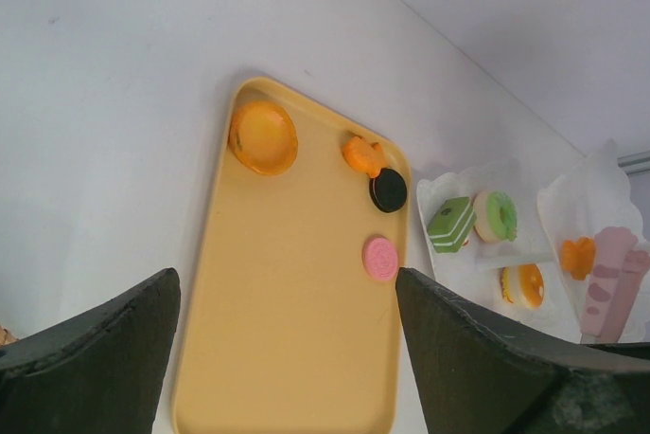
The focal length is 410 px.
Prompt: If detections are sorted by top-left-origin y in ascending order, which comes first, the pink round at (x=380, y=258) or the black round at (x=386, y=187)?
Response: the black round

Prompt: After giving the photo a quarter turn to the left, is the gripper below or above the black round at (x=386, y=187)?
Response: below

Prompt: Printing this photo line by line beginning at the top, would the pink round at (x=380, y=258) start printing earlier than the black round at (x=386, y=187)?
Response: no

